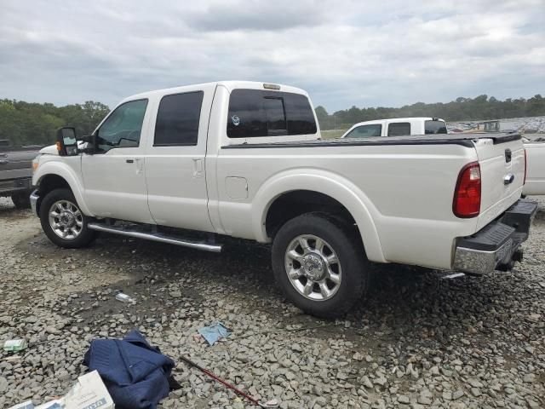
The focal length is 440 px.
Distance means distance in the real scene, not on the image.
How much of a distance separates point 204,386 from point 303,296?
1170 mm

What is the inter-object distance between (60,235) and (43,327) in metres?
2.49

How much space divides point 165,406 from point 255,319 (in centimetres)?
125

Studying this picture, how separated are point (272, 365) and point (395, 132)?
7679 millimetres

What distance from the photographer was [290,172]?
360 cm

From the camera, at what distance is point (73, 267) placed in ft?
17.0

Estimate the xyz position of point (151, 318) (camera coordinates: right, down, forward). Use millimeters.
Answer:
(-1061, 994, 3814)

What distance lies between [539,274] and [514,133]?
1.60m

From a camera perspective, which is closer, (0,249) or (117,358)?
(117,358)

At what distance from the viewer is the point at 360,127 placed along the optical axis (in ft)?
33.3

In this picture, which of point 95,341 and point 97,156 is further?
point 97,156

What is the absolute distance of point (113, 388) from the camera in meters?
2.53

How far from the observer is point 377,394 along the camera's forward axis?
271cm

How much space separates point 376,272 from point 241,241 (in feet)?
5.62

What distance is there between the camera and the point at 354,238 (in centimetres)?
345

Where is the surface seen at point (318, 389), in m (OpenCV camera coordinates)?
(0.29, 1.17, 2.75)

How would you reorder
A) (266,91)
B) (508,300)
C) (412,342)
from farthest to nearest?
1. (266,91)
2. (508,300)
3. (412,342)

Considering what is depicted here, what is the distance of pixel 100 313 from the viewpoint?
395 centimetres

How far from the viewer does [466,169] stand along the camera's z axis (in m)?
2.78

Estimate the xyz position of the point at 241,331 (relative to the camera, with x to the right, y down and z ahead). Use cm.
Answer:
(-25, 103, 353)

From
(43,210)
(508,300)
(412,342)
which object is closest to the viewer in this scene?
(412,342)

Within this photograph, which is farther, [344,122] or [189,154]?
[344,122]

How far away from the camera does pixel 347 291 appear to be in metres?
3.41
